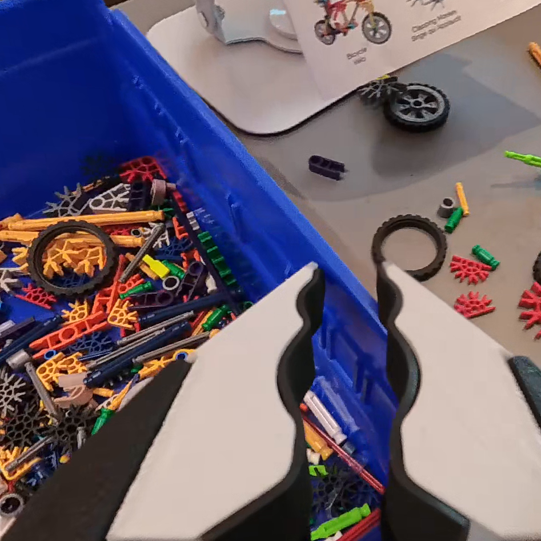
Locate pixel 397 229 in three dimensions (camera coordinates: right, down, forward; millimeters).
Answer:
(82, -24, 274)

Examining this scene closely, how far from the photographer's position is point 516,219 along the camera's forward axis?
0.867 ft

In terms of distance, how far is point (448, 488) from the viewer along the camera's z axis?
2.43 inches

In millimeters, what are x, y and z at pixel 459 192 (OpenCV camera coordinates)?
(123, -49, 280)

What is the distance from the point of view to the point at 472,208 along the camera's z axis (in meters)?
0.275

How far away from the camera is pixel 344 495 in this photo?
7.44 inches

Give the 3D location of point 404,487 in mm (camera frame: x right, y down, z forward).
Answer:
(21, 33, 64)

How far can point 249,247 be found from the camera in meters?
0.213

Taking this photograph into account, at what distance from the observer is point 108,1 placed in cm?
45.6

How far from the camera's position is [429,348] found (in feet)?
0.300

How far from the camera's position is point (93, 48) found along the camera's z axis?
0.911 feet

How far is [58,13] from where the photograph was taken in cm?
26.3
